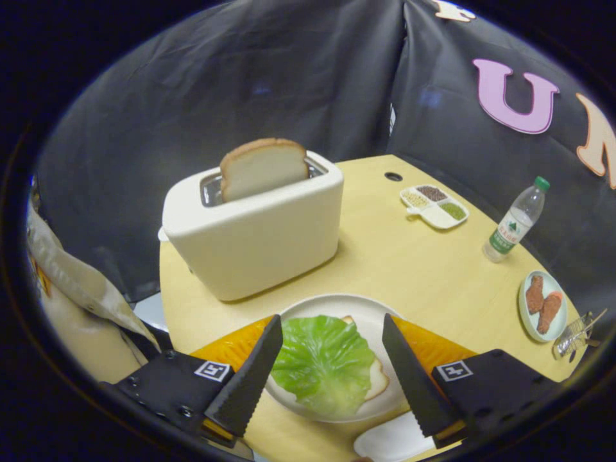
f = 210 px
How far is it from the point at (188, 230) over to the point at (438, 355) in mm? Just the number.
216
What is the true 3D distance from the point at (497, 296) to the point at (403, 121) in mm? Just the number.
743
Which is farther away in this picture, the point at (310, 123) or the point at (497, 296)?
point at (310, 123)
does the point at (403, 121) exceed 300 millimetres in distance from the camera
Write 1 for yes and 0 for no.
1
Are the camera and the point at (438, 355) separated by more than 55 millimetres? Write 1 for yes and 0 for no.
1
